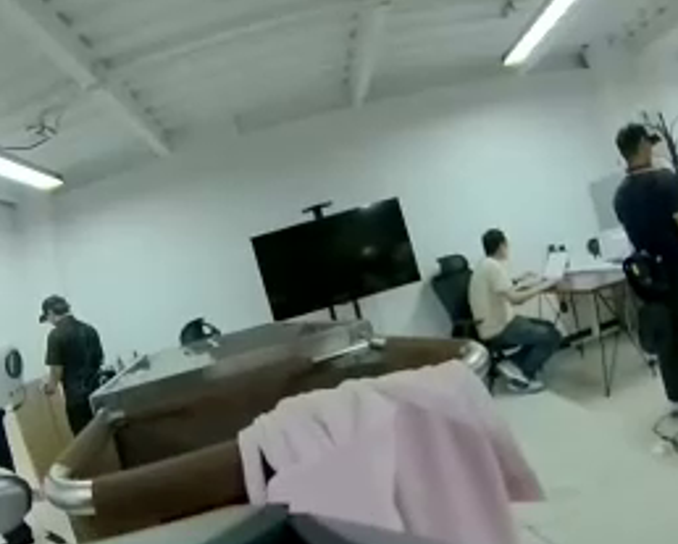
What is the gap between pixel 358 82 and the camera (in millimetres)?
3136

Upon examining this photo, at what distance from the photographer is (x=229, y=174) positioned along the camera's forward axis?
340.3cm

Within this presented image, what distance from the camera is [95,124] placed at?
2.663 meters

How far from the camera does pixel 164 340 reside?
327.2cm

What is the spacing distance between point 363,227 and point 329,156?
841mm

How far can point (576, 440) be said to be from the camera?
194.5 cm

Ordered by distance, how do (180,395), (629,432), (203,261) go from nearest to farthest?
(180,395) → (629,432) → (203,261)

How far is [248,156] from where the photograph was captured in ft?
11.234

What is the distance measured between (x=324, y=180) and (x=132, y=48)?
6.148ft

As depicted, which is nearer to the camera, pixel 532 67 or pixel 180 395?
pixel 180 395

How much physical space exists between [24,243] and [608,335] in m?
5.636

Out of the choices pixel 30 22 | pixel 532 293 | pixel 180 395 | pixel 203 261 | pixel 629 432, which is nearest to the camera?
pixel 180 395

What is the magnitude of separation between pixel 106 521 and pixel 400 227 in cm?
300.8

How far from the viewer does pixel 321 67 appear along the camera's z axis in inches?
120.50

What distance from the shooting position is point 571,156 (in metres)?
3.663

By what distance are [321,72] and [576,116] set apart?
2593 millimetres

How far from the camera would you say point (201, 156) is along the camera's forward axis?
338.6 centimetres

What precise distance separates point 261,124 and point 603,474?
138.29 inches

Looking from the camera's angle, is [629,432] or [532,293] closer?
[629,432]

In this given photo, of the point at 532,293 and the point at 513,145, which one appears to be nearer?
the point at 532,293

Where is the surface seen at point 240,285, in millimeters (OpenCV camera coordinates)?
(-854, 110, 3361)

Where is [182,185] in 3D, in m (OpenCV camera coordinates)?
(-1.391, -0.800, 3.361)

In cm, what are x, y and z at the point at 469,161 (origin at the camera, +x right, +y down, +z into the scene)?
(120.2, -101.5, 357.8)
